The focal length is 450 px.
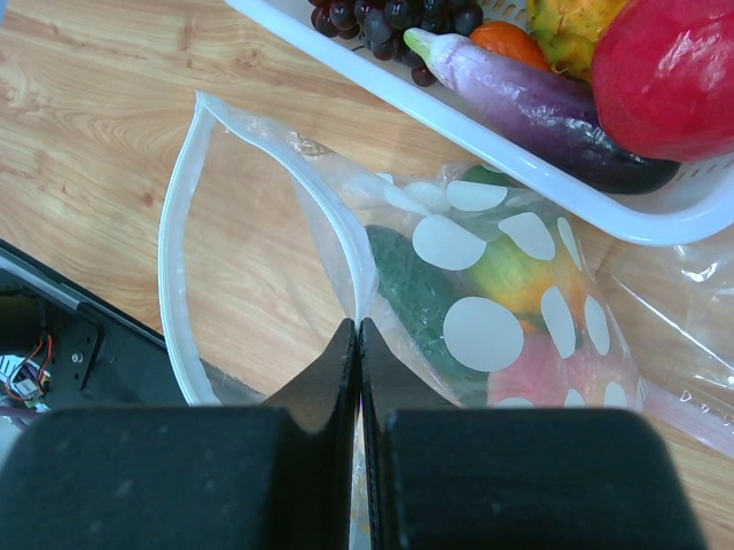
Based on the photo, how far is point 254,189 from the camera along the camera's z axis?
15.67 inches

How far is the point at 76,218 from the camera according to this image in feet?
1.593

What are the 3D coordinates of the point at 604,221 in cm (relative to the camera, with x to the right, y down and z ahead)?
(10.9, -2.3, 19.8)

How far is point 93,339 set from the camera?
0.448 metres

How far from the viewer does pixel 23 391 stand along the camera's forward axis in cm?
48.5

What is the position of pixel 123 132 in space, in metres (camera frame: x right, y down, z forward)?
(-0.254, -0.150, 0.468)

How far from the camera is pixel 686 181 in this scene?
21.8 centimetres

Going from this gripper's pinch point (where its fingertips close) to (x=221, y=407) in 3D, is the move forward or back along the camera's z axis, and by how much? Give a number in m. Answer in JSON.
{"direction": "back", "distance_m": 0.114}

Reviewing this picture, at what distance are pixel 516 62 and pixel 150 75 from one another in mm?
381

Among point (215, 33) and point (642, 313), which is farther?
point (215, 33)

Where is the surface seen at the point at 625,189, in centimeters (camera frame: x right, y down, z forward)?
(14.0, -4.4, 23.4)

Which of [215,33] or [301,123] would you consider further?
[215,33]

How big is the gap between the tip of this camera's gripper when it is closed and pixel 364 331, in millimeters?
19

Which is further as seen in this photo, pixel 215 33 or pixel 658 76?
pixel 215 33

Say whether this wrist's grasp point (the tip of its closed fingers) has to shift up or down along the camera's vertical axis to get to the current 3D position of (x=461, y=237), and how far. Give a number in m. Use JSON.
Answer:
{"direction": "up", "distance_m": 0.034}

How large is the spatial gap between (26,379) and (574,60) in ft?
1.970

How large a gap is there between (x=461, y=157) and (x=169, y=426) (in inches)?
12.74

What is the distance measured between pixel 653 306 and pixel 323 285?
0.231m

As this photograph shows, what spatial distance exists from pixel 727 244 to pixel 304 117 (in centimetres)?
31.7

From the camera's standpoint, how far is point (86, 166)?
0.485 meters

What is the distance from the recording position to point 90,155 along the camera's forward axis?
48.5 cm

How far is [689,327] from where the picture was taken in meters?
0.265

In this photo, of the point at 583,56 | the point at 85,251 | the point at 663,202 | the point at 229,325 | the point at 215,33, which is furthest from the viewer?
the point at 85,251

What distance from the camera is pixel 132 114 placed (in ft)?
1.524

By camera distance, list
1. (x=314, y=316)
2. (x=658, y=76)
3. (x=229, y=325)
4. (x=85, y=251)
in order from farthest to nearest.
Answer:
(x=85, y=251) → (x=229, y=325) → (x=314, y=316) → (x=658, y=76)

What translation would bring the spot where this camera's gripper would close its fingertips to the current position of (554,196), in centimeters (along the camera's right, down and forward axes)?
(9.1, -5.6, 5.7)

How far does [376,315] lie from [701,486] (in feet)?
0.843
